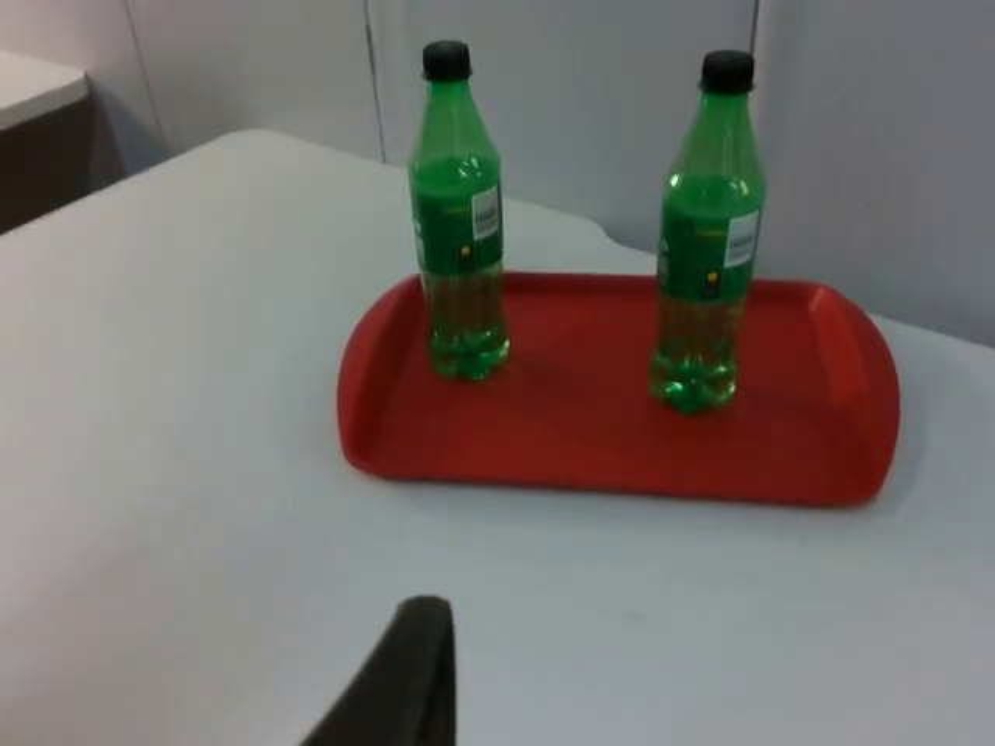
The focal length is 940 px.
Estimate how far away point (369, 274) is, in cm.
84.9
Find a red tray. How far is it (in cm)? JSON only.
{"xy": [568, 418], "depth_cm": 67.0}
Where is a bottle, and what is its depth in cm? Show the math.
Location: (454, 170)
Edges: (446, 42), (467, 378)
Span in pixels = √((467 - 446)² + (378 - 42)²) = 337 px
True span ≈ 23.9 cm
Depth = focal length × true span / span in pixels = 940 × 23.9 / 337 = 66.7 cm
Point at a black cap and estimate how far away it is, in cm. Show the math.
Location: (726, 70)
Edges: (702, 70), (753, 74)
Span in pixels = √((753 - 702)² + (74 - 70)²) = 51 px
True span ≈ 2.9 cm
Depth = focal length × true span / span in pixels = 940 × 2.9 / 51 = 53.5 cm
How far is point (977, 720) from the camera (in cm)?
47.5
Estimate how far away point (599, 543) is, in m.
0.579
